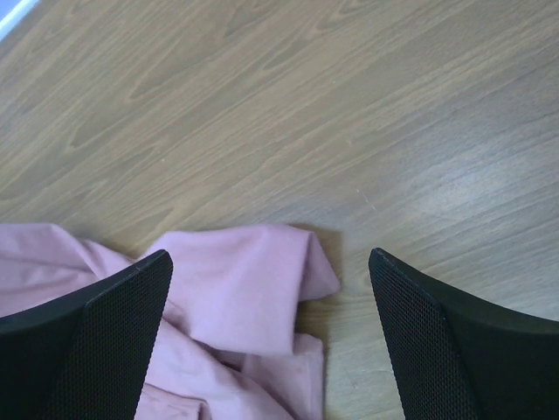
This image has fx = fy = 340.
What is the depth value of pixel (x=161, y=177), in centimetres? About 36 cm
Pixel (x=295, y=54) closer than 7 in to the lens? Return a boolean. False
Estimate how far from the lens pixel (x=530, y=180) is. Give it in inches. About 9 in
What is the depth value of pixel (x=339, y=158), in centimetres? About 28 cm
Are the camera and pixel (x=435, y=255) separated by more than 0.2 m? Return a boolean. True
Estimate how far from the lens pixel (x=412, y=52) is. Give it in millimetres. About 263 mm
